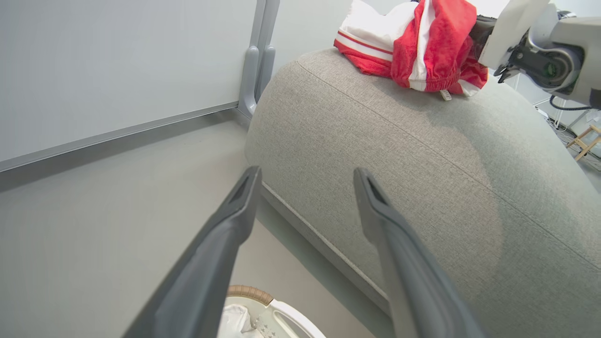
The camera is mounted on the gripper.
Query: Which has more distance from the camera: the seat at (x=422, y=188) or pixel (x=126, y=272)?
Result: Pixel (x=126, y=272).
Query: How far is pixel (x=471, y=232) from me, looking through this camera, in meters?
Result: 0.247 m.
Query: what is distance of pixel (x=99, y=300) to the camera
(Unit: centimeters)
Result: 31.1 cm.
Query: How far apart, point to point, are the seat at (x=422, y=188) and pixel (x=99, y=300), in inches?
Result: 18.4 in.
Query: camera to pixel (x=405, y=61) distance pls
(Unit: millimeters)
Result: 278 mm.
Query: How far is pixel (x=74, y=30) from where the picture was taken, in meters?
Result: 0.310 m.
